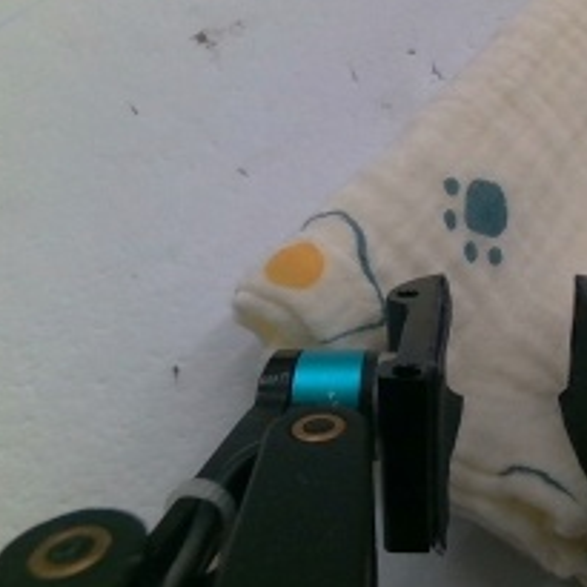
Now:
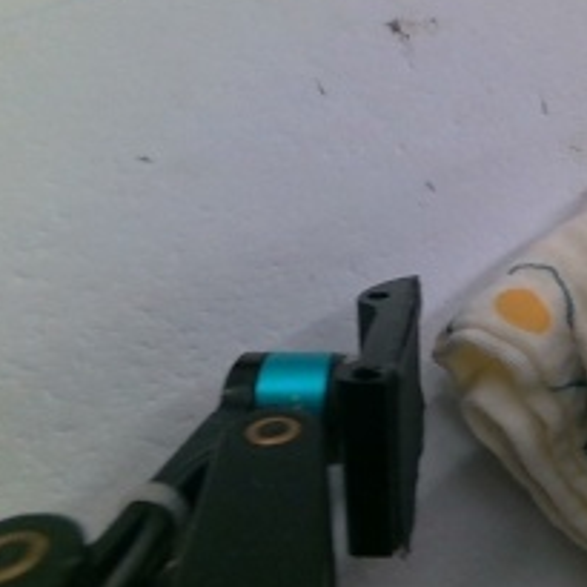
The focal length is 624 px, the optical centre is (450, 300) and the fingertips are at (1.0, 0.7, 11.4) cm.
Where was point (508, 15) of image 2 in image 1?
[312, 0]
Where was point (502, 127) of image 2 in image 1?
[312, 103]
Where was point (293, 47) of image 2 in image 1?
[105, 79]
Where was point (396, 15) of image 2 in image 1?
[202, 27]
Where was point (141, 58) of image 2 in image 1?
out of view
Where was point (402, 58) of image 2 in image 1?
[210, 64]
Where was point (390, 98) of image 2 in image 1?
[201, 103]
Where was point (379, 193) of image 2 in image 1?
[194, 189]
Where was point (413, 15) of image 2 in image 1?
[219, 23]
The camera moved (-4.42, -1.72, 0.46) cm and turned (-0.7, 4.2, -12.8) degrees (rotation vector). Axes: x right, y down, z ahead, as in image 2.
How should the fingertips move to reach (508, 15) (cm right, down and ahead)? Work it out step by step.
Match in image 1: (312, 0)
Lens distortion: small
Corrected for the turn = (312, 0) rotated by (0.7, -4.2, 12.8) degrees = (335, -43)
Parallax in x = 335 - 508 = -173 px
Pixels from centre = 335 - 450 = -115 px
Depth = (focal length * move right - pixels from centre * move ahead) / parallax = (624 * (-4.42) - (-115) * 0.46) / (-173) = (-2758.08 - (-52.9)) / (-173) = -2705.18 / (-173) = 15.6 cm
Right of the camera = (x - centre x) * depth / focal length = (508 - 450) * 15.6 / 624 = 1.4 cm
Down from the camera = (y - centre y) * depth / focal length = (15 - 300) * 15.6 / 624 = -7.1 cm
From the fingertips = (right, down, depth) - fingertips = (1.4, -7.1, 15.6) - (1.0, 0.7, 11.4) = (0.4, -7.8, 4.2) cm
Is that point where the fingertips would close? no
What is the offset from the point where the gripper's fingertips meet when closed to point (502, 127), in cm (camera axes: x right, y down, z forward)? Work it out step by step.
Match in image 1: (312, 103)
Lens distortion: small
Corrected for the turn = (312, 103) rotated by (0.7, -4.2, 12.8) degrees = (312, 60)
Parallax in x = 312 - 502 = -190 px
Pixels from centre = 312 - 450 = -138 px
Depth = (focal length * move right - pixels from centre * move ahead) / parallax = (624 * (-4.42) - (-138) * 0.46) / (-190) = (-2758.08 - (-63.48)) / (-190) = -2694.6 / (-190) = 14.2 cm
Right of the camera = (x - centre x) * depth / focal length = (502 - 450) * 14.2 / 624 = 1.2 cm
Down from the camera = (y - centre y) * depth / focal length = (127 - 300) * 14.2 / 624 = -3.9 cm
From the fingertips = (right, down, depth) - fingertips = (1.2, -3.9, 14.2) - (1.0, 0.7, 11.4) = (0.2, -4.6, 2.8) cm
Is that point where the fingertips would close? no
